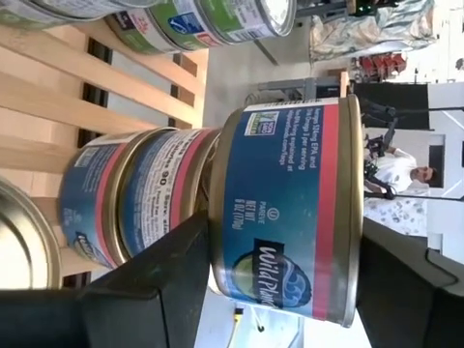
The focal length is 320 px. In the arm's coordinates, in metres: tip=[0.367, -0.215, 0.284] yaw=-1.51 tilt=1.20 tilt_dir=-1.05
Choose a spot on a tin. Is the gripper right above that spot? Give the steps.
Tin: pixel (285, 212)
Going straight down, the gripper lands at: (142, 220)
Gap right in the image ~ -0.018 m (as if seen from straight overhead; perspective puts the point's pixel right of the landing spot)
Gap up in the image ~ 0.006 m
Image right, in the arm's axes = (cos(yaw), sin(yaw)) = (cos(-1.51), sin(-1.51)) = (0.061, -0.998)
Image up, in the arm's axes = (-sin(yaw), cos(yaw)) = (0.998, 0.061)
Move = gap right * image right + gap up * image up = -0.018 * (0.061, -0.998) + 0.006 * (0.998, 0.061) = (0.005, 0.018) m
New position = tip + move = (0.367, -0.215) + (0.005, 0.018) = (0.372, -0.197) m
Distance to move = sqrt(0.005**2 + 0.018**2) = 0.019 m
Lined up (within 0.02 m)? 0.019 < 0.02, so yes
